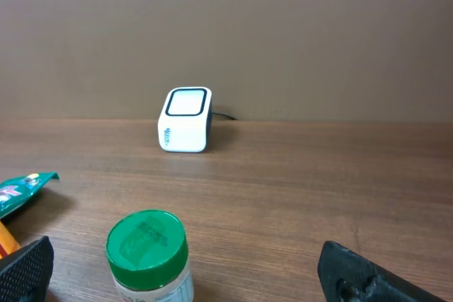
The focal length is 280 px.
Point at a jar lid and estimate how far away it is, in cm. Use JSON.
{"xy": [146, 247], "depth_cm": 21.4}
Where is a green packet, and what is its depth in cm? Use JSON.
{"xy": [5, 197], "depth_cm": 36.9}
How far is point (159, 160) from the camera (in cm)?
50.6
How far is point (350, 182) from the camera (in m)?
0.40
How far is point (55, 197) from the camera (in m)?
0.44
